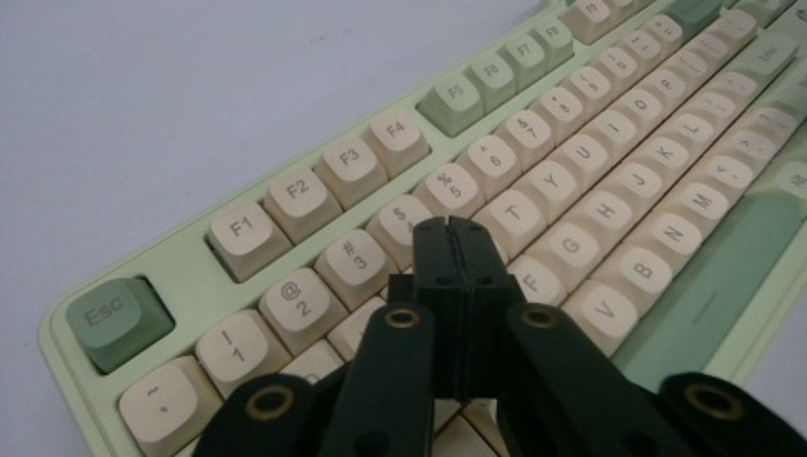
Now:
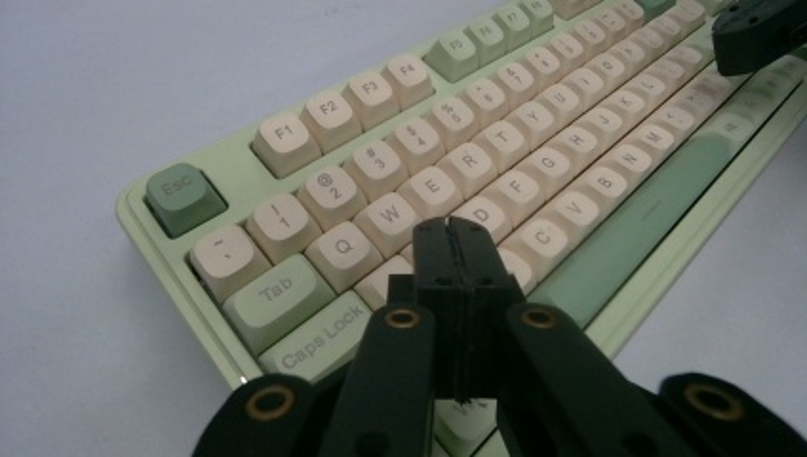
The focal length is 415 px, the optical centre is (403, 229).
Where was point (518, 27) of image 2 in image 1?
[531, 62]
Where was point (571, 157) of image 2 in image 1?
[599, 235]
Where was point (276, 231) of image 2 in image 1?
[228, 368]
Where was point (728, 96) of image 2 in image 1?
[788, 137]
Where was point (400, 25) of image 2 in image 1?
[395, 51]
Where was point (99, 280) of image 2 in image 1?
[35, 401]
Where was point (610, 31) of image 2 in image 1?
[642, 59]
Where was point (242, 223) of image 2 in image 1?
[190, 351]
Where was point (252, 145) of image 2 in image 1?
[206, 237]
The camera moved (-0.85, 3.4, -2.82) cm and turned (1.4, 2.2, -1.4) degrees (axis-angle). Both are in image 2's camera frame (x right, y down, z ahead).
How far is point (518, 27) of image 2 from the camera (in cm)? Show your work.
Same point in image 1: (531, 62)
Lens distortion: small
With the camera's turn undone = (531, 62) rotated by (-1.4, -2.2, 1.4) degrees = (516, 78)
Parallax in y = 78 − 27 = 51 px
Pixels from centre = 78 − 229 = -151 px
Depth = (focal length × move down − pixels from centre × move ahead) ÷ parallax = (415 × 3.4 − (-151) × (-2.82)) ÷ 51 = (1411 − 425.82) ÷ 51 = 985.18 ÷ 51 = 19.3 cm
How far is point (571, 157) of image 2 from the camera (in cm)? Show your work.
Same point in image 1: (599, 235)
Lens distortion: small
With the camera's turn undone = (599, 235) rotated by (-1.4, -2.2, 1.4) degrees = (580, 249)
Parallax in y = 249 − 157 = 92 px
Pixels from centre = 249 − 229 = 20 px
Depth = (focal length × move down − pixels from centre × move ahead) ÷ parallax = (415 × 3.4 − 20 × (-2.82)) ÷ 92 = (1411 − (-56.4)) ÷ 92 = 1467.4 ÷ 92 = 16.0 cm
